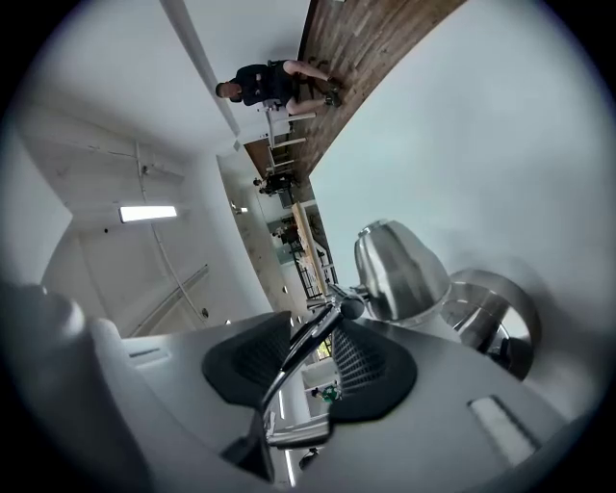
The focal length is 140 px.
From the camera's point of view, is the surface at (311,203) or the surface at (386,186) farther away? The surface at (311,203).
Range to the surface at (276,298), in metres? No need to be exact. 4.8 meters.
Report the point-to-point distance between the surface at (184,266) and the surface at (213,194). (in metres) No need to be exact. 1.9 meters.
